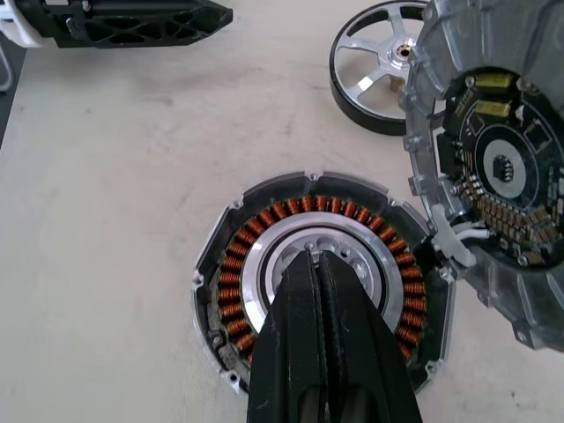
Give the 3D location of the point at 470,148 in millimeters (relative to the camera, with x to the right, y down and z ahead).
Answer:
(55, -18, 97)

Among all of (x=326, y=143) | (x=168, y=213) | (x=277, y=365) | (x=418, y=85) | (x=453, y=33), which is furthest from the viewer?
(x=326, y=143)

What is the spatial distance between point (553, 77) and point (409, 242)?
0.09m

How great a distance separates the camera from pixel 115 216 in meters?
0.16

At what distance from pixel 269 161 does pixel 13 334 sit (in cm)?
12.9

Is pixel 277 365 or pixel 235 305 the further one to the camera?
pixel 235 305

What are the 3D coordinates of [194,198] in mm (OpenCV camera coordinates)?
(-39, -6, 164)

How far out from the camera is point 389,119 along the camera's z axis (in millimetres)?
181

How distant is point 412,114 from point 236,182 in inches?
3.41

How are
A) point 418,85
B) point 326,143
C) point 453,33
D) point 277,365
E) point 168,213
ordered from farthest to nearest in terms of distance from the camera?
1. point 326,143
2. point 168,213
3. point 418,85
4. point 453,33
5. point 277,365

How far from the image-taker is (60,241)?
0.15m

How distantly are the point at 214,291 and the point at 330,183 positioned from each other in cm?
6.3

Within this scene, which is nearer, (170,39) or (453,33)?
(453,33)

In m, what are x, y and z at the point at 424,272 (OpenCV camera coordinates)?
(0.056, 0.023, 0.130)

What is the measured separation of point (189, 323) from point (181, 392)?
24 millimetres

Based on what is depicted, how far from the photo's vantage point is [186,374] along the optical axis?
126 millimetres

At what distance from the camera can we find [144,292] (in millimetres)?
140

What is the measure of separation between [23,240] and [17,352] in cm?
4.8

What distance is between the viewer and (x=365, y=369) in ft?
0.20

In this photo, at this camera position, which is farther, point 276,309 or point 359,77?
point 359,77

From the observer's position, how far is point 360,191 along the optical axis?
0.14 meters

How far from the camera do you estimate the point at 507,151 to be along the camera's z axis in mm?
83

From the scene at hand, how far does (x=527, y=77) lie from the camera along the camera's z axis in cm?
6.7
